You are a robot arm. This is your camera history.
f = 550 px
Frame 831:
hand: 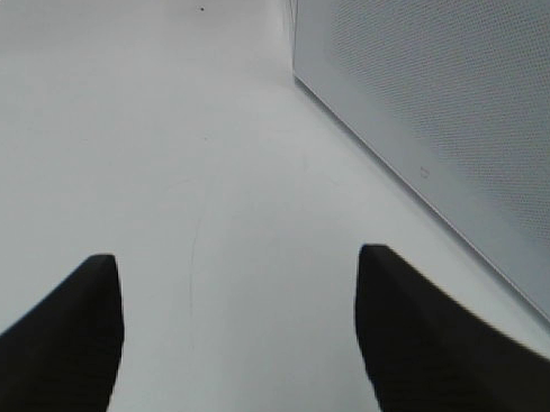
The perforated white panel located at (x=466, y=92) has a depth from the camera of 35 cm.
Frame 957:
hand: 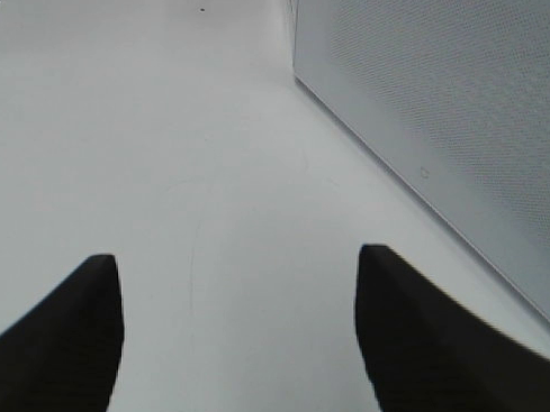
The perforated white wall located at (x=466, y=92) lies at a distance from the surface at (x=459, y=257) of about 12 cm.
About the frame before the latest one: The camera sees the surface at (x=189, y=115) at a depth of 50 cm.
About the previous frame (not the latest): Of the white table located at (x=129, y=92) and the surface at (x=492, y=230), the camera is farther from the white table located at (x=129, y=92).
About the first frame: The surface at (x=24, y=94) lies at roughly 52 cm from the camera.
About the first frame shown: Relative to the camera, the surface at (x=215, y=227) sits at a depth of 42 cm.
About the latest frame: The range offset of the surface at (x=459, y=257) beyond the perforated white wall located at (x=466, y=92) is 6 cm.
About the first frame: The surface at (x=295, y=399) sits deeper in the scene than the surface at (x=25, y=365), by 27 cm.
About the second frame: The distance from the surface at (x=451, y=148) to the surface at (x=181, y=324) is 22 cm.
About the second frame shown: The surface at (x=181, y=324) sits 37 cm from the camera.
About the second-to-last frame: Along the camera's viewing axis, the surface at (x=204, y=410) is 34 cm out.
